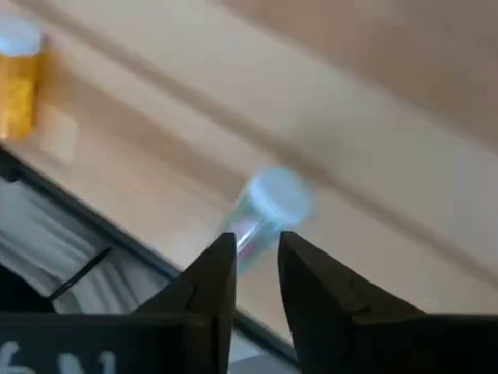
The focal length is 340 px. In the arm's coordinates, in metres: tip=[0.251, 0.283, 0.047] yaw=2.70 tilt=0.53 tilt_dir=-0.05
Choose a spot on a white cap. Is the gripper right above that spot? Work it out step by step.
White cap: pixel (8, 35)
Where the gripper would land: (305, 177)
Gap right in the image ≈ -0.145 m
Gap up in the image ≈ 0.052 m
Image right, in the arm's axes = (cos(yaw), sin(yaw)) = (cos(2.70), sin(2.70)) = (-0.904, 0.427)
Image up, in the arm's axes = (-sin(yaw), cos(yaw)) = (-0.427, -0.904)
Move = gap right * image right + gap up * image up = -0.145 * (-0.904, 0.427) + 0.052 * (-0.427, -0.904) = (0.109, -0.109) m
New position = tip + move = (0.251, 0.283) + (0.109, -0.109) = (0.360, 0.174) m
Length of the move = sqrt(0.109^2 + (-0.109)^2) = 0.154 m
Lined up (within 0.02 m)? 0.154 >= 0.02, so no
